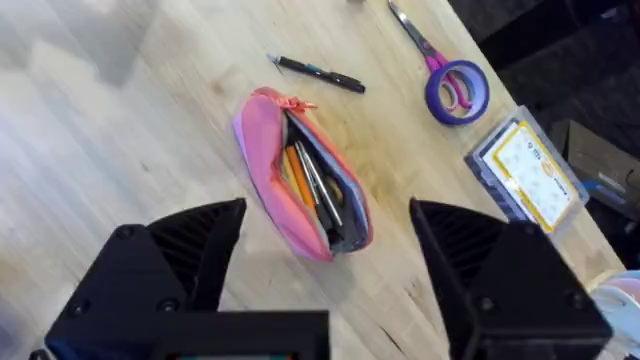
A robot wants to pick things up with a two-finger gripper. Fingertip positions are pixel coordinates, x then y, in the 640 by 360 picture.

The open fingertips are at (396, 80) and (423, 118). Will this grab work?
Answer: No

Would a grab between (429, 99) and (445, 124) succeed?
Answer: No

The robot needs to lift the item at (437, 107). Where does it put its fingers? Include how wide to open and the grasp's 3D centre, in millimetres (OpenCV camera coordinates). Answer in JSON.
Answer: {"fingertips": [[445, 98], [451, 49]], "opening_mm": 85, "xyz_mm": [194, -159, 572]}

